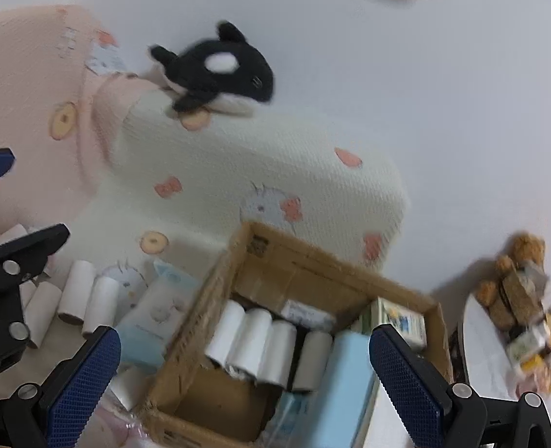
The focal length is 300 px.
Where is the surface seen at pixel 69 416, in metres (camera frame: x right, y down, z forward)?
(-0.062, 0.059, 0.061)

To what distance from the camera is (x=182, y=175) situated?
0.488 meters

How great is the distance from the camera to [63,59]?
1.231 ft

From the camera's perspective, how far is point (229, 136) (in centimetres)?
46.1

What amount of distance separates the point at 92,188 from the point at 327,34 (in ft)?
1.697

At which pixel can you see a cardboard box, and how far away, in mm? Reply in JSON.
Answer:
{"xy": [188, 334], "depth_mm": 256}

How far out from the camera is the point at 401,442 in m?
0.241

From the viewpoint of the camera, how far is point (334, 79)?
49.9 cm

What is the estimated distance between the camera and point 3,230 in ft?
1.179

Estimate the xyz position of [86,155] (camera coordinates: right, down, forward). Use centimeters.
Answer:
(-32.6, -12.6, 43.4)

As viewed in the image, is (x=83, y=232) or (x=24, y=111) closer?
(x=24, y=111)

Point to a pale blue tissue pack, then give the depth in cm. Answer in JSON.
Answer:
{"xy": [159, 314], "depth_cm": 35.2}

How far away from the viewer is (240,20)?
1.417 feet

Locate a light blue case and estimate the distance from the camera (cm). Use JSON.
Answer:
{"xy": [339, 402], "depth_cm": 28.3}

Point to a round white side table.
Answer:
(499,358)

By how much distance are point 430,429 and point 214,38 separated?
56.7 centimetres

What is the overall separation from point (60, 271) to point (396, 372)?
51.8 centimetres

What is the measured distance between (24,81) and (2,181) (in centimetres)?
17.9

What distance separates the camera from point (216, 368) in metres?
0.371

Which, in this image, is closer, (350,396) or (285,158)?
(350,396)
